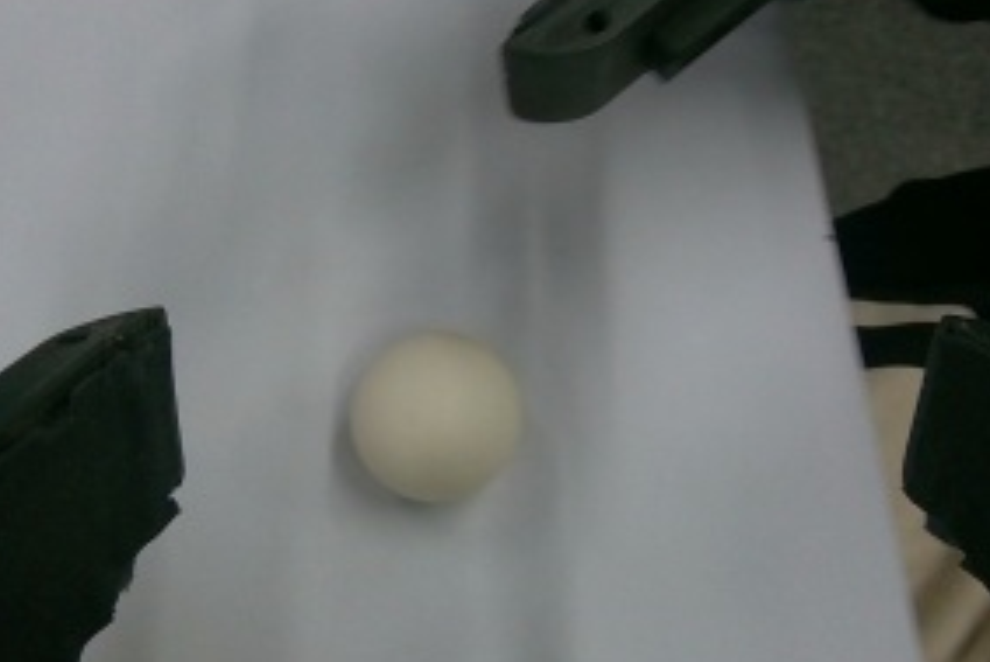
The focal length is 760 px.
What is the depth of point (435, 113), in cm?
23.9
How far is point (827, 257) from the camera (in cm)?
22.3
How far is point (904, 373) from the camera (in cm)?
25.8
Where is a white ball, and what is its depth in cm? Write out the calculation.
Position in the image: (432, 411)
Endpoints: (351, 416), (519, 416)
Size in the image = 519 - 351 = 168 px
Physical size ≈ 3.9 cm
Depth = focal length × physical size / size in the image = 760 × 3.9 / 168 = 17.6 cm
